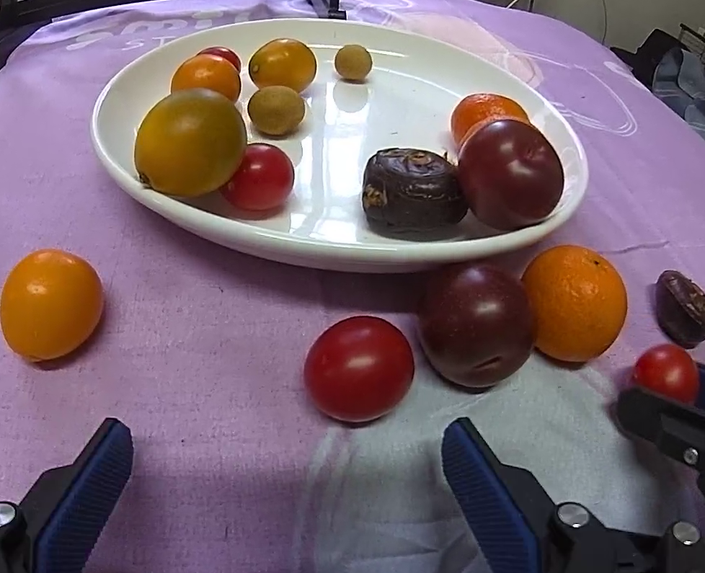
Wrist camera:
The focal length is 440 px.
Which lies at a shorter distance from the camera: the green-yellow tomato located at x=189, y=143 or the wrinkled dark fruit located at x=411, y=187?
The green-yellow tomato.

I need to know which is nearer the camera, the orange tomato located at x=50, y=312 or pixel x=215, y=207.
The orange tomato located at x=50, y=312.

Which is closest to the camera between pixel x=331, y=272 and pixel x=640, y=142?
Pixel x=331, y=272.

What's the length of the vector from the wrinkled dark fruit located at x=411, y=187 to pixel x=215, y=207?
7.7cm.

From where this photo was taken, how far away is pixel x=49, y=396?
11.7cm.

